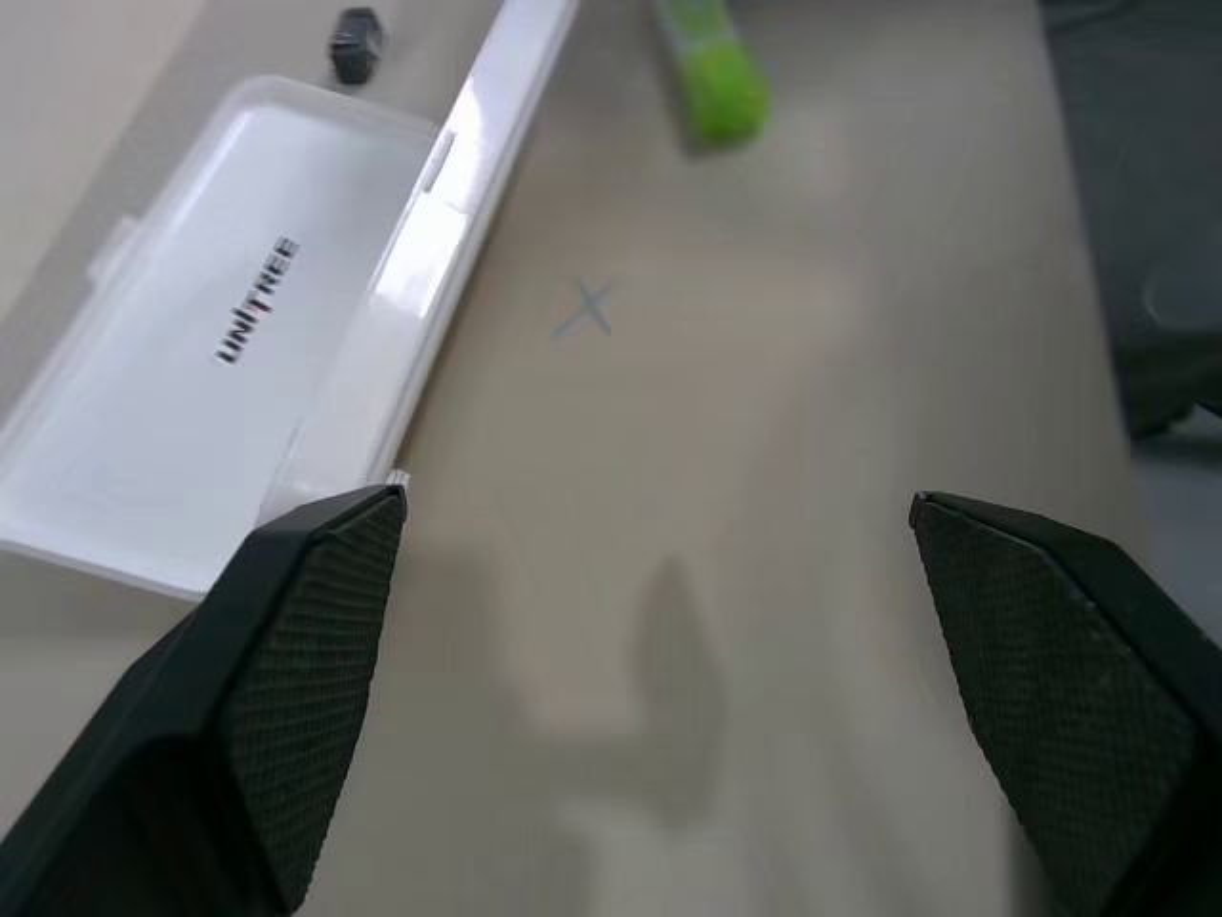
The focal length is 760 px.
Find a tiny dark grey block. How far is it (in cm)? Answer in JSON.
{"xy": [358, 42], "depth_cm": 26.9}
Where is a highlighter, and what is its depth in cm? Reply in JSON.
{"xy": [711, 79], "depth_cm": 26.7}
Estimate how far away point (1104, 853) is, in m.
0.064
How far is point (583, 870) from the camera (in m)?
0.168
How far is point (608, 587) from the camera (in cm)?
19.8
